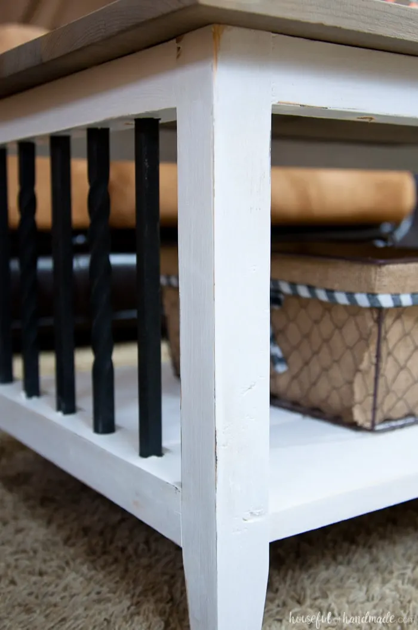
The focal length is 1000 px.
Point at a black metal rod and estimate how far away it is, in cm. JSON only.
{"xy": [147, 284], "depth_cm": 67.9}
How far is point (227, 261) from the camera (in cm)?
58.2
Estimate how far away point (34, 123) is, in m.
0.748
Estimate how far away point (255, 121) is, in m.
0.581
